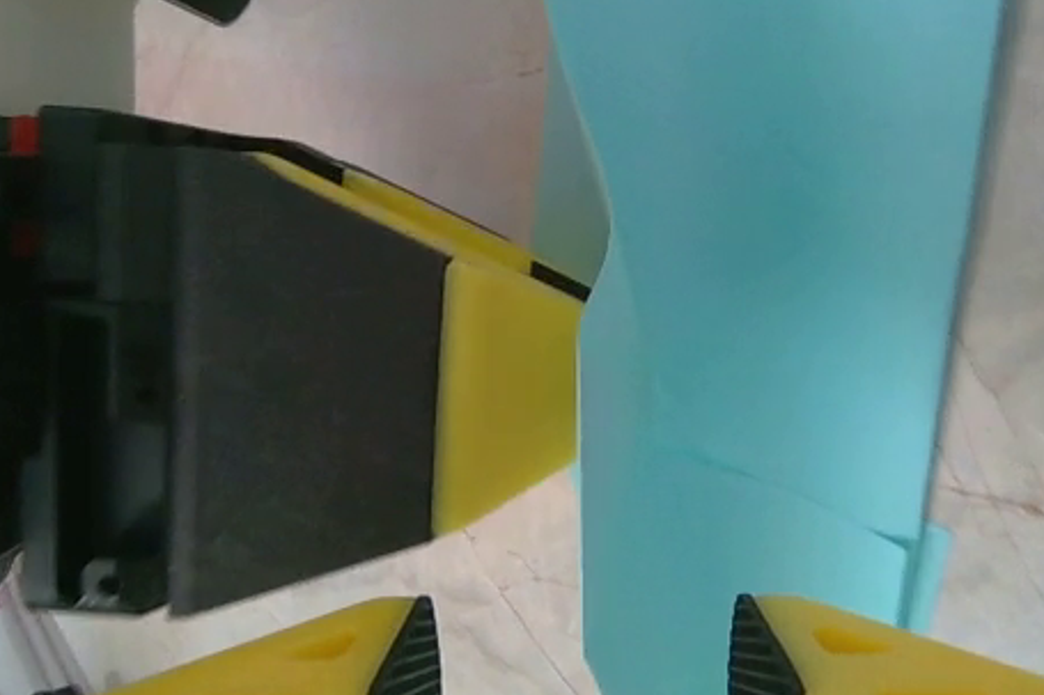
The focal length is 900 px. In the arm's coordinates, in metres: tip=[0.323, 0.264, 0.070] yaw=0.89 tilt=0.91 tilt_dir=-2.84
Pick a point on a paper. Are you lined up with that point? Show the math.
Paper: pixel (776, 35)
Going straight down, the gripper lands at: (883, 532)
Offset right in the image ~ -0.016 m
Offset up in the image ~ 0.077 m
Image right, in the arm's axes = (cos(yaw), sin(yaw)) = (cos(0.89), sin(0.89)) = (0.629, 0.777)
Image up, in the arm's axes = (-sin(yaw), cos(yaw)) = (-0.777, 0.629)
Move = offset right * image right + offset up * image up = -0.016 * (0.629, 0.777) + 0.077 * (-0.777, 0.629) = (-0.070, 0.036) m
Target = tip + move = (0.323, 0.264) + (-0.070, 0.036) = (0.253, 0.300) m
Distance to move = sqrt((-0.070)**2 + 0.036**2) = 0.079 m
Lined up (within 0.02 m)? 0.079 >= 0.02, so no
